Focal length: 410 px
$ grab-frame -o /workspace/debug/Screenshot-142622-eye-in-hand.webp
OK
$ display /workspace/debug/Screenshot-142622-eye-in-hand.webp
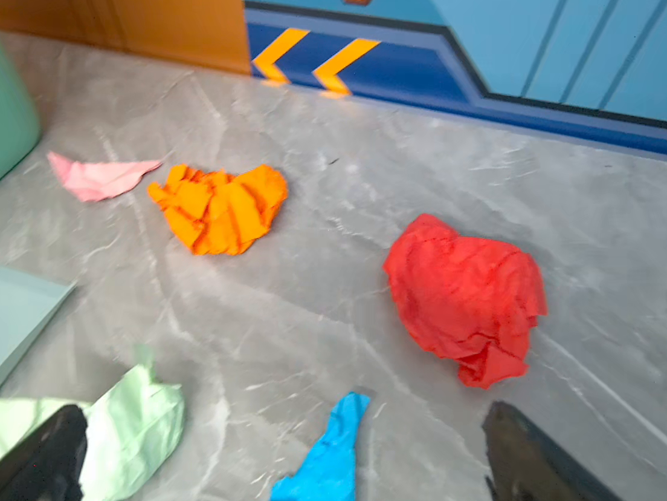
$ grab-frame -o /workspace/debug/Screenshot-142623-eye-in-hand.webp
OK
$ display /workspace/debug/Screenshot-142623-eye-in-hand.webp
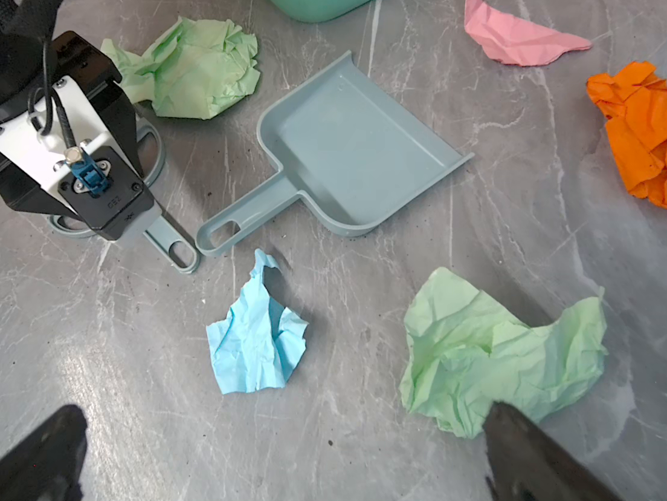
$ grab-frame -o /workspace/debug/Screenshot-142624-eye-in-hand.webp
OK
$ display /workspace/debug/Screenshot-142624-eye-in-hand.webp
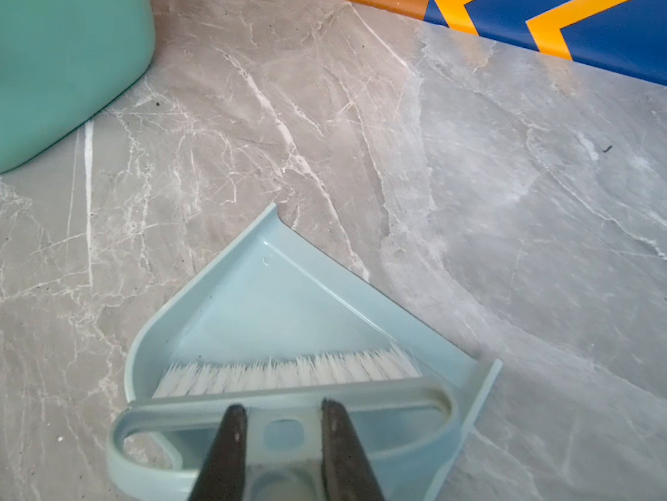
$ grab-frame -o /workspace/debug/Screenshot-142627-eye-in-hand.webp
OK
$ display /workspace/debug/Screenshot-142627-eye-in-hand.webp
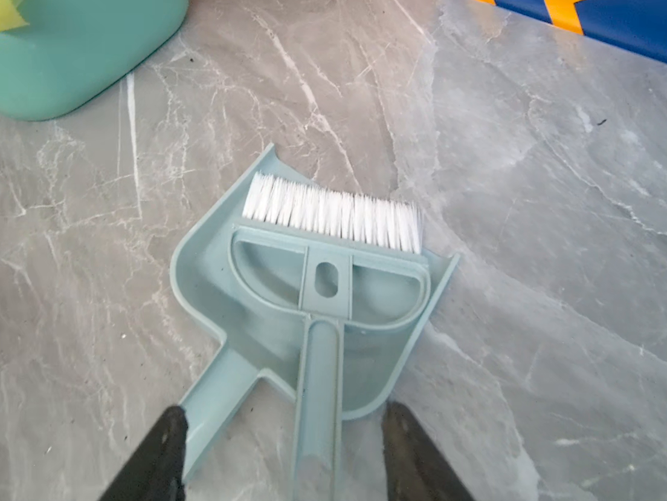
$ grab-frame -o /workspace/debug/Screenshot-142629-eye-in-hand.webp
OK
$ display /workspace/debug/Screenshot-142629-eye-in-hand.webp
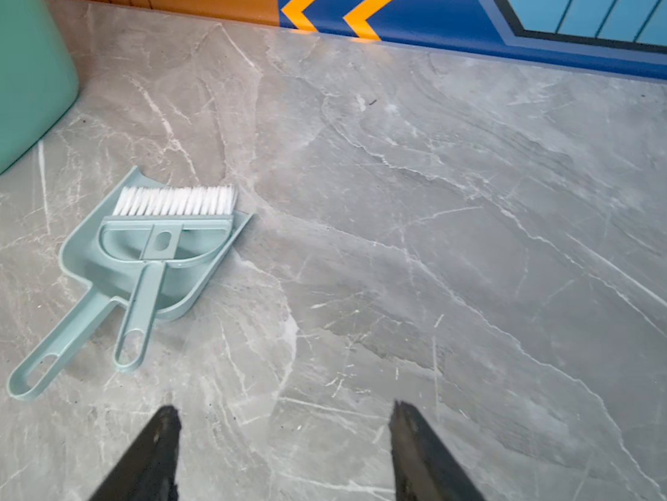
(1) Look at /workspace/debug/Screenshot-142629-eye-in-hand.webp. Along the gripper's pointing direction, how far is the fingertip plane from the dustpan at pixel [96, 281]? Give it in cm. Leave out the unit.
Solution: 19.3
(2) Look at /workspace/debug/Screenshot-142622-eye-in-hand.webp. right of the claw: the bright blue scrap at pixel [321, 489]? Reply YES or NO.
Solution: YES
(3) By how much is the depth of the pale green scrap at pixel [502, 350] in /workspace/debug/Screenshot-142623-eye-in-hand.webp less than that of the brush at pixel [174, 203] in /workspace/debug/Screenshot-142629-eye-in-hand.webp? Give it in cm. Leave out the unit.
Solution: 15.4
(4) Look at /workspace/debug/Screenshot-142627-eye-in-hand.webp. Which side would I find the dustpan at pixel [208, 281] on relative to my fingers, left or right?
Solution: left
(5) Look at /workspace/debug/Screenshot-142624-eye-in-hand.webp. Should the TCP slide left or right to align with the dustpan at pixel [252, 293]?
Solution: left
